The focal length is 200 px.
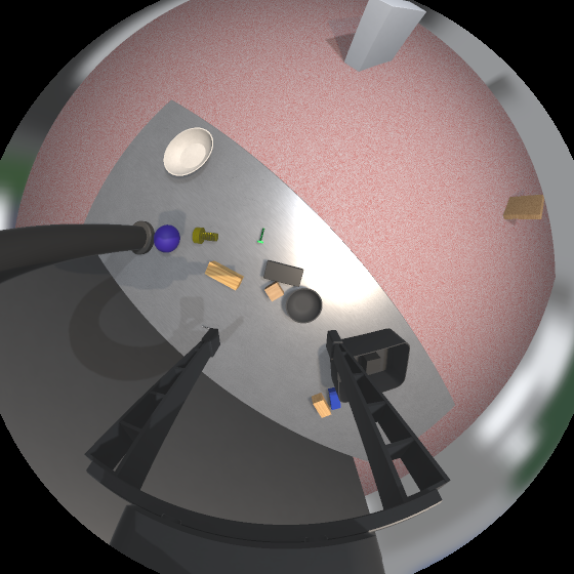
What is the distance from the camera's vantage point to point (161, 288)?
44.6 centimetres

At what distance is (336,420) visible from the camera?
55.6 cm

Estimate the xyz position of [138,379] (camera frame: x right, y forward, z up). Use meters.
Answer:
(-0.436, 0.412, -0.273)

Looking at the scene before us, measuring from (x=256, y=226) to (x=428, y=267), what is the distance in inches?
52.11

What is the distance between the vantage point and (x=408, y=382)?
1.748 ft

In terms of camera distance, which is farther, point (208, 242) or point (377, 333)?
point (377, 333)

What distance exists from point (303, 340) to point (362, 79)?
190.0cm

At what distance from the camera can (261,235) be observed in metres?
0.417

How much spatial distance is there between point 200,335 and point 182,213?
317 millimetres

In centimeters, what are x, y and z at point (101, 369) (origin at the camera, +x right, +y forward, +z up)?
(-50.1, 32.3, -22.3)

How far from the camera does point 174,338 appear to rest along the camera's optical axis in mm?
477

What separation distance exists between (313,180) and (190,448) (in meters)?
1.338

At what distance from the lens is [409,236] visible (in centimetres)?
110.8

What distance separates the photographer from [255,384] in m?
0.511

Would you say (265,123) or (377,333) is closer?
(377,333)

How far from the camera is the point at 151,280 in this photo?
440mm

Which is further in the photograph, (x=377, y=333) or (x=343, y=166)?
(x=343, y=166)

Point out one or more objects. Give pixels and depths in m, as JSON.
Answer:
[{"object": "block", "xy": [283, 273], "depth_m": 0.420}, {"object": "bowl", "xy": [303, 305], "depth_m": 0.458}, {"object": "bolt", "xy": [202, 235], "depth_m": 0.395}, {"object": "bin", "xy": [388, 362], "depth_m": 0.504}, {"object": "ball", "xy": [166, 238], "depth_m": 0.361}]
